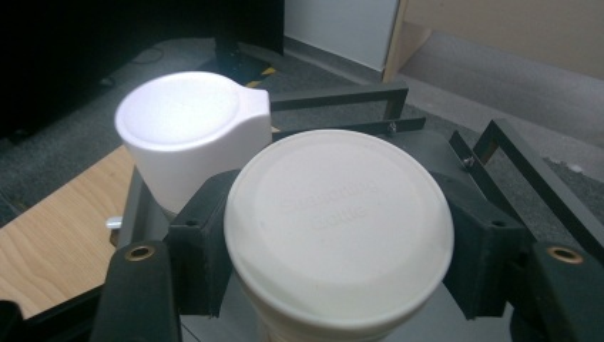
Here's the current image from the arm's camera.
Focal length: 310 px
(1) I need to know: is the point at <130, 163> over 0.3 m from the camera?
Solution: yes
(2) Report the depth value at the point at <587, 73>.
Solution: Somewhere near 1.187 m.
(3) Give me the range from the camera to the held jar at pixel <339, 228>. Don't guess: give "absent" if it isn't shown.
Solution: 0.081 m, roughly.
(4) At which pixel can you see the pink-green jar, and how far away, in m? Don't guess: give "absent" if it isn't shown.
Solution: absent
